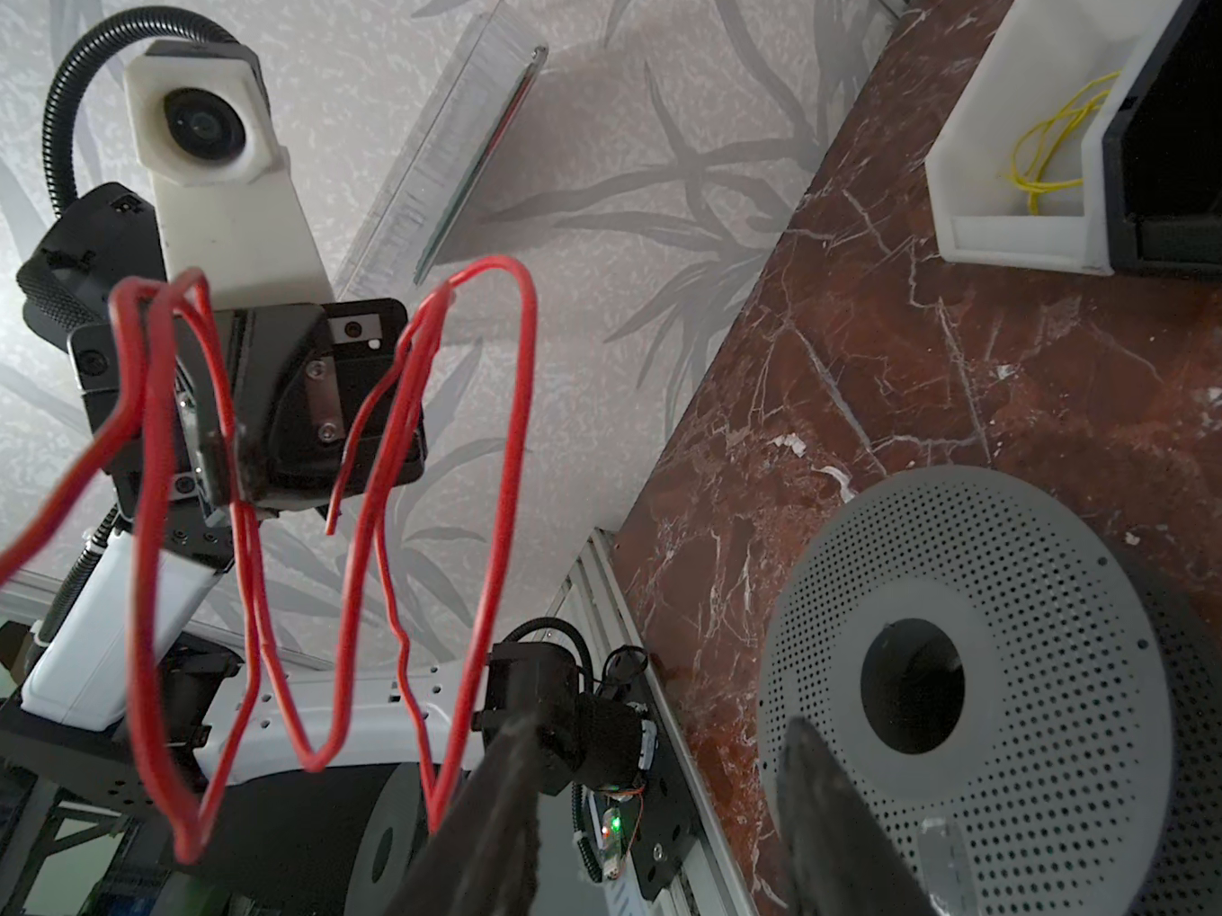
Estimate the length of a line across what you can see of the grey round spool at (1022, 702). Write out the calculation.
Physical span ~ 19.1 cm
Opposite edges: (761, 680), (1171, 715)
Span in the image = sqrt((1171 - 761)**2 + (715 - 680)**2) = 411 px
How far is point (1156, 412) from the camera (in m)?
0.298
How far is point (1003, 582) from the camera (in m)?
0.259
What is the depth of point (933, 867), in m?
0.235
